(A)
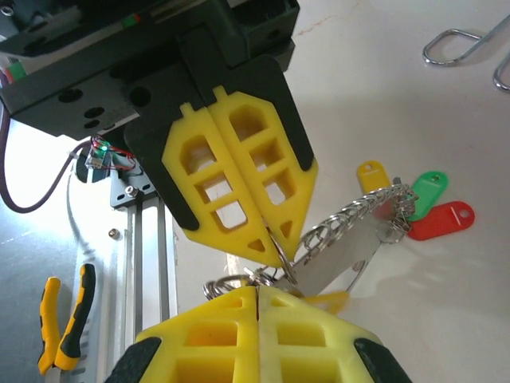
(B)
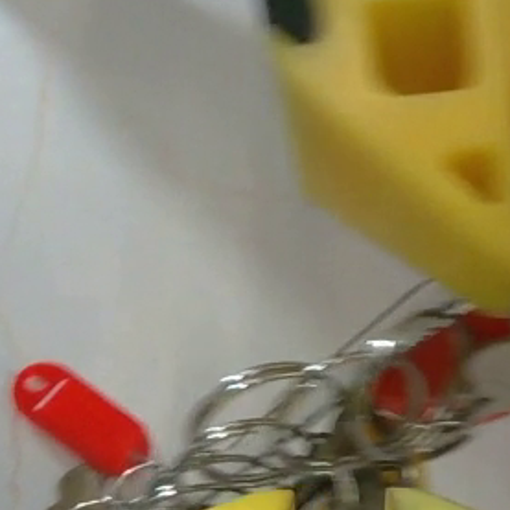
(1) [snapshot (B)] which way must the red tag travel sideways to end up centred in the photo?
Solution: right
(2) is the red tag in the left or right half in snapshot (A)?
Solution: right
